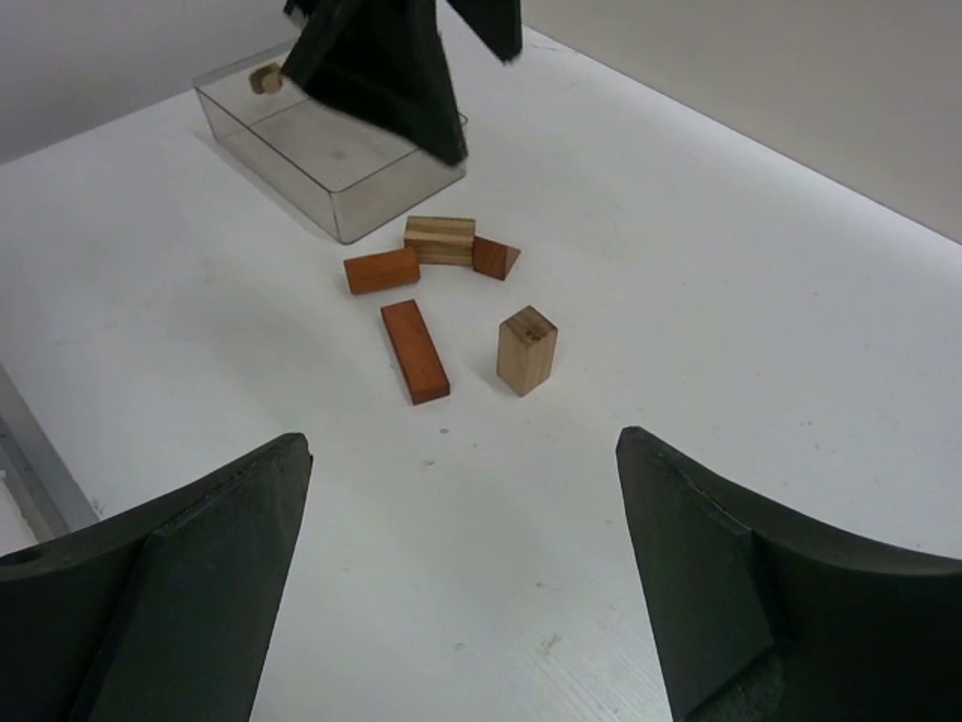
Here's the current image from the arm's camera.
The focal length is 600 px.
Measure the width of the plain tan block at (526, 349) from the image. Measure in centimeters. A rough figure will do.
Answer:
4 cm
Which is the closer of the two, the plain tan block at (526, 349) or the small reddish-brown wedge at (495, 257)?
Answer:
the plain tan block
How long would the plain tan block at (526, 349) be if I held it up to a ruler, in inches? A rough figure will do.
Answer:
3 in
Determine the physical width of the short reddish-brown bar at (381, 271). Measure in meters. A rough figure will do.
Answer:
0.03 m
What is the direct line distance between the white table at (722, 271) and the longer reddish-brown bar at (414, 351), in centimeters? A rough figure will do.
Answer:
28 cm
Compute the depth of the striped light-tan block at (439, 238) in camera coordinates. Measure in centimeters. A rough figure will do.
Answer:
50 cm
